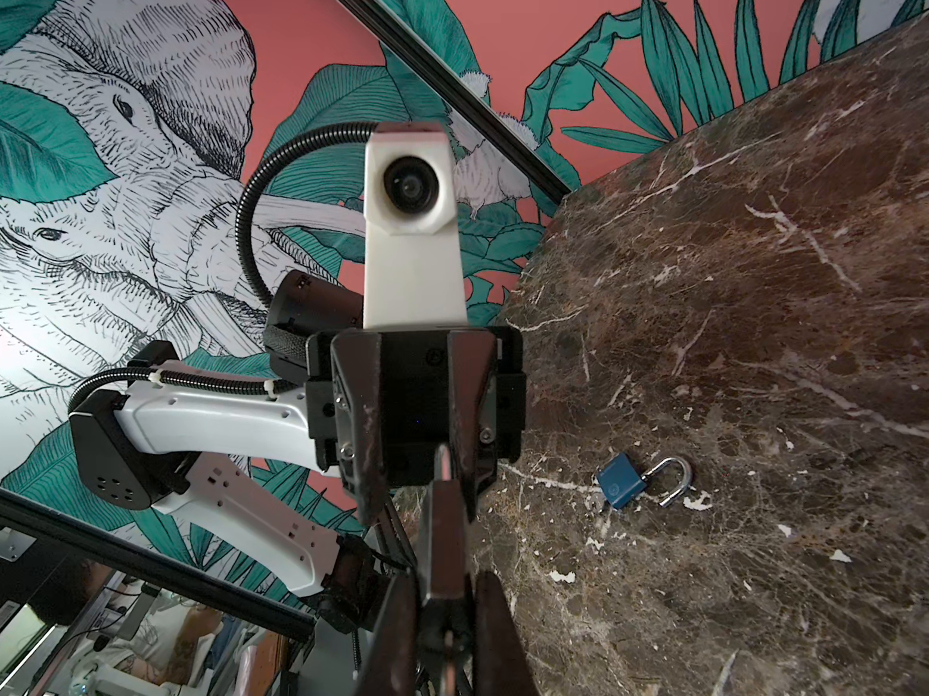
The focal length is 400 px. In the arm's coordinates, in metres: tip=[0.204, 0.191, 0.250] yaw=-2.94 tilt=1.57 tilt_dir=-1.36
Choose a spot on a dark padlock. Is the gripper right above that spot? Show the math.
Dark padlock: at (441, 539)
Where the gripper would land: below the image
Gap right in the image: about 0.014 m
Gap up in the image: about 0.001 m
Image right, in the arm's axes = (cos(yaw), sin(yaw)) = (cos(-2.94), sin(-2.94)) = (-0.980, -0.200)
Image up, in the arm's axes = (-sin(yaw), cos(yaw)) = (0.200, -0.980)
Move = gap right * image right + gap up * image up = 0.014 * (-0.980, -0.200) + 0.001 * (0.200, -0.980) = (-0.014, -0.004) m
Goal = tip + move = (0.204, 0.191) + (-0.014, -0.004) = (0.190, 0.187) m
Length of the move = sqrt((-0.014)^2 + (-0.004)^2) = 0.015 m
Lined up (within 0.02 m)? 0.015 < 0.02, so yes
